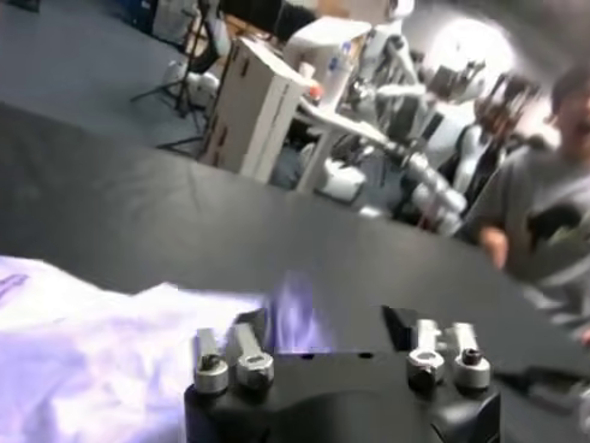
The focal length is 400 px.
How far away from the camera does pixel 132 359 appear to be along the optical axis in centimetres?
25.8

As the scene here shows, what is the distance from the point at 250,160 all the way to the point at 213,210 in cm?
88.5

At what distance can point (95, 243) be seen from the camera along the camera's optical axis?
371 mm

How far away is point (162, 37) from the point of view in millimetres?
5711

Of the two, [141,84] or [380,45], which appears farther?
[141,84]

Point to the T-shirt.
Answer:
[72, 348]

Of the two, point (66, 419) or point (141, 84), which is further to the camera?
point (141, 84)

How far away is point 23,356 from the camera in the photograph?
0.758 feet

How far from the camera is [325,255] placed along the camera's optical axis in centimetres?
53.8

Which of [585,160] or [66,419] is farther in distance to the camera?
[585,160]

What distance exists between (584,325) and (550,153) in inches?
20.42

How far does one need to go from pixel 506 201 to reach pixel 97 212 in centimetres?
118.2

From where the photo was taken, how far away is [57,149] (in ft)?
1.569

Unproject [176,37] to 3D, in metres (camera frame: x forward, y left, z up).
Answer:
(5.689, 1.689, 2.608)

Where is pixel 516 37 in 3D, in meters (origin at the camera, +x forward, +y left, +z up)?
(5.700, -3.302, 2.731)

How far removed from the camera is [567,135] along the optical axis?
3.494 feet

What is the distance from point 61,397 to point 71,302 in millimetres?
67

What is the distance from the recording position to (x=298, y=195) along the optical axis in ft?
2.202
